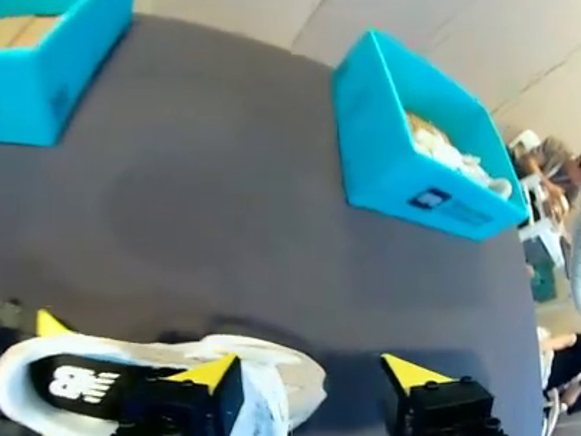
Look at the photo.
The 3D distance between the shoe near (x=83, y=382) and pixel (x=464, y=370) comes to 54.0 centimetres.
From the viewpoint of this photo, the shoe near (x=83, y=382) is 17.4 centimetres away.
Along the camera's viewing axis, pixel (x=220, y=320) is 29.1 centimetres out.
